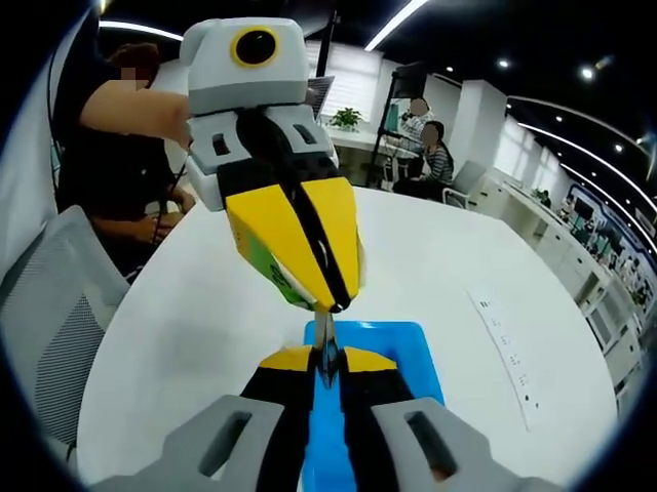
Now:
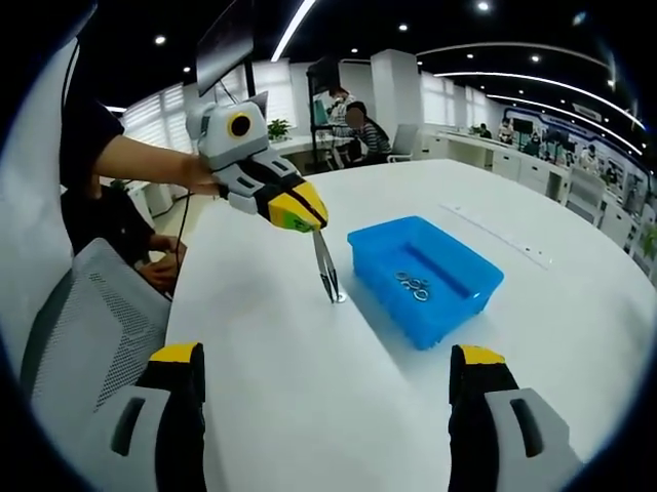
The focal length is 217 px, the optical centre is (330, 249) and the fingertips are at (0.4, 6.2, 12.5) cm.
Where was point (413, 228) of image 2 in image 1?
[405, 341]
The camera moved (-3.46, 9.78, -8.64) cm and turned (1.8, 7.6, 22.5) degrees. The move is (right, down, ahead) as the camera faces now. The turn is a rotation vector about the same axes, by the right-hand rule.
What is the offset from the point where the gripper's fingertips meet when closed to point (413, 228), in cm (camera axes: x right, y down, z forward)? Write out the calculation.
Match in image 1: (405, 341)
Lens distortion: large, but it has little effect on this depth
Without the rotation = (405, 341) rotated by (-1.8, -7.6, -22.5) degrees = (405, 315)
Parallax in y = 315 − 228 = 87 px
Pixels from centre = 315 − 249 = 66 px
Depth = (focal length × move down − pixels from centre × move ahead) / parallax = (217 × 9.78 − 66 × (-8.64)) / 87 = (2122.26 − (-570.24)) / 87 = 2692.5 / 87 = 30.9 cm
Right of the camera ≈ 12.5 cm
Down from the camera ≈ -3.2 cm
Offset = (right, down, depth) − fingertips = (12.5, -3.2, 30.9) − (0.4, 6.2, 12.5) = (12.1, -9.4, 18.4) cm
Between the fingers? no
